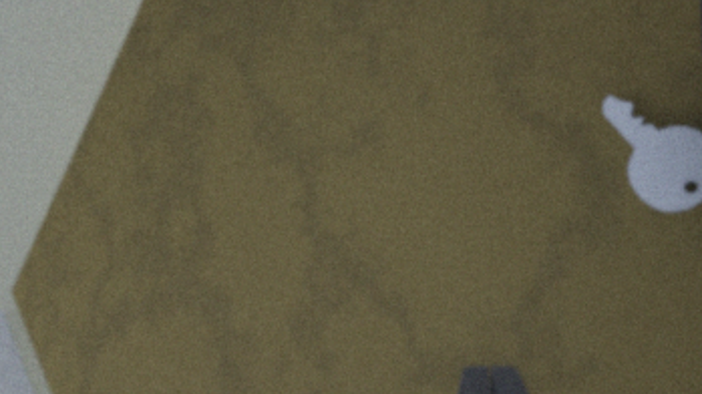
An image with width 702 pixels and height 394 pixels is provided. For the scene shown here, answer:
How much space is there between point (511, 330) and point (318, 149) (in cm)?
12.6

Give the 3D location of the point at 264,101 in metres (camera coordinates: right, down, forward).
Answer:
(-0.043, -0.050, 0.267)

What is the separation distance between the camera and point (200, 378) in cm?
26.8

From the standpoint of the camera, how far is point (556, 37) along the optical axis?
163 millimetres

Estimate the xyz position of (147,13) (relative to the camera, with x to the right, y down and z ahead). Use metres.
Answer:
(-0.132, -0.124, 0.362)

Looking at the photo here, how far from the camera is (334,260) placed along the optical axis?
0.217m

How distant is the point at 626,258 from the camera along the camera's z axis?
5.33 inches

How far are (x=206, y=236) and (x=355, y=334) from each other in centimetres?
11.8

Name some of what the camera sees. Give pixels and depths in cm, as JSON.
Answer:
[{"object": "key", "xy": [666, 159], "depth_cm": 12.9}]

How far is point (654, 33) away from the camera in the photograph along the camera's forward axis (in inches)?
5.53

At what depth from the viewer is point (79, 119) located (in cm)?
265.3

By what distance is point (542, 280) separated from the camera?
0.501 feet

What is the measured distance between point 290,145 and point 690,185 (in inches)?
7.10

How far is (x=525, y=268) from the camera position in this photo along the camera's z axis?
157 mm

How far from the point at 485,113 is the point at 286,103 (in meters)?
0.114
